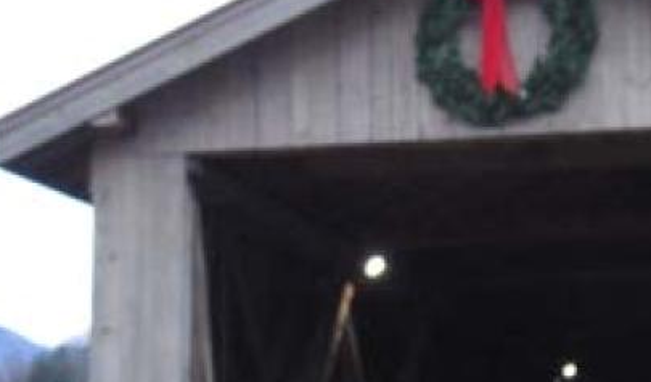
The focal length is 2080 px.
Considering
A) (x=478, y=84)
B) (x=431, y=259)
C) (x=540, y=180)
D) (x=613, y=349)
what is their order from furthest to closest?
(x=613, y=349) > (x=431, y=259) > (x=540, y=180) > (x=478, y=84)

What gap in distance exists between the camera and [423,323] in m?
19.8

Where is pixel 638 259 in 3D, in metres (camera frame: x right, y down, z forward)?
(2.96, 0.64, 19.59)

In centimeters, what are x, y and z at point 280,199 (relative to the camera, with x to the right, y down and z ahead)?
(-34, 7, 1570)

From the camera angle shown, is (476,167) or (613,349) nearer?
(476,167)

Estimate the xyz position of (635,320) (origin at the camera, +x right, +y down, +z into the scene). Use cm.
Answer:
(352, 147, 2348)

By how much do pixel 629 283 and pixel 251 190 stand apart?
6990mm

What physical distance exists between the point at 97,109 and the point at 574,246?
681 centimetres

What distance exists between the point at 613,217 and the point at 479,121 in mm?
4445

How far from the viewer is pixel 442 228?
1759cm

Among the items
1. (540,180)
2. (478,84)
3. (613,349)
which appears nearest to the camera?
(478,84)

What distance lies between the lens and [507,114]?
13.0 metres

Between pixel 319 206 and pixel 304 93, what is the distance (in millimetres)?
3136

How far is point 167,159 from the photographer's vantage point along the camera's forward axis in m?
13.7

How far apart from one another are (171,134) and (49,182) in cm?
124

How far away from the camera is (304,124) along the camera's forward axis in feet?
44.1

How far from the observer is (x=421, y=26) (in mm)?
13258

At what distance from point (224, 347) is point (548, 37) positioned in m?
3.70

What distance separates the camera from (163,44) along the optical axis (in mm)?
13375

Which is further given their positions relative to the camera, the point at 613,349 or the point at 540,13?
the point at 613,349

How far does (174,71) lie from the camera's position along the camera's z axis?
13351mm

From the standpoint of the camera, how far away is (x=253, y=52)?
13625mm

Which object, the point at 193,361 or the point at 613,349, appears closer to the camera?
the point at 193,361
